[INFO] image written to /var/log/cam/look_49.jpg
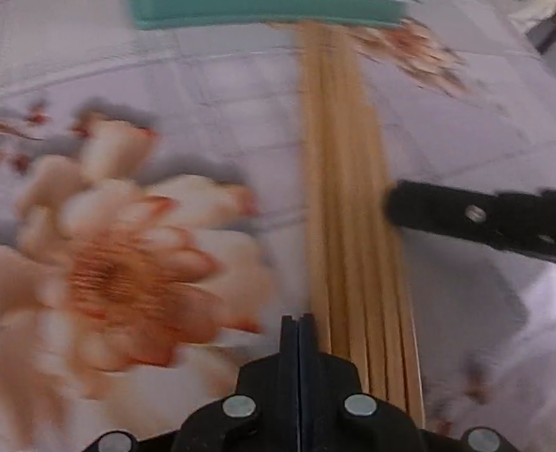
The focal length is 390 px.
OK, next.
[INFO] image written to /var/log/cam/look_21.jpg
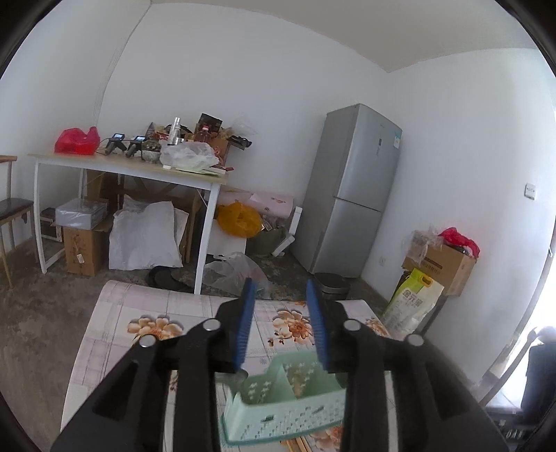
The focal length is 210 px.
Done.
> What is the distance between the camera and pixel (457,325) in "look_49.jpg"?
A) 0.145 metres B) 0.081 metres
A
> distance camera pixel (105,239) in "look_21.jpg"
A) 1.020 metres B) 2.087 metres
A
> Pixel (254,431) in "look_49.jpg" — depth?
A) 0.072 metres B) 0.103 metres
A
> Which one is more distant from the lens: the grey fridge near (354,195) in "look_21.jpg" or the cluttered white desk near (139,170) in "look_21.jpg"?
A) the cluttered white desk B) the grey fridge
B
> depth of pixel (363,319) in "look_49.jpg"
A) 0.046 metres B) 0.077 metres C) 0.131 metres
C
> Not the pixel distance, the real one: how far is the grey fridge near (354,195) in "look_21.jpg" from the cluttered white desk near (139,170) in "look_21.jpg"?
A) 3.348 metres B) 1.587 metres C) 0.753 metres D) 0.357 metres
B
